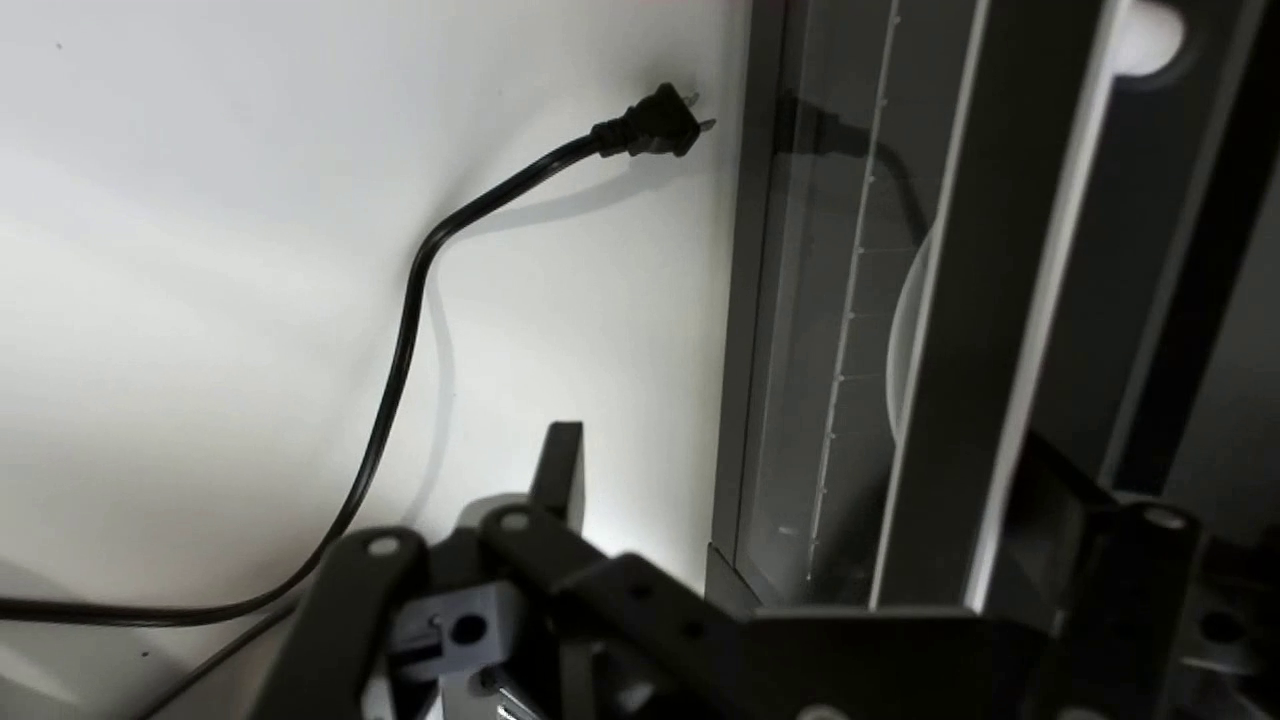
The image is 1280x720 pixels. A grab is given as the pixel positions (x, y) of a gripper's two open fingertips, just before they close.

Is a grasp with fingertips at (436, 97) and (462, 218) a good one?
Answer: No

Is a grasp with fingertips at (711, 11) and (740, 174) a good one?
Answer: No

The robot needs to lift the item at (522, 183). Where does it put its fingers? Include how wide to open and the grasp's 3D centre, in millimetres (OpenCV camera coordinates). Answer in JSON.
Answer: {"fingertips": [[544, 109], [573, 190]], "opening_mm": 32, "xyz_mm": [-32, -82, 284]}

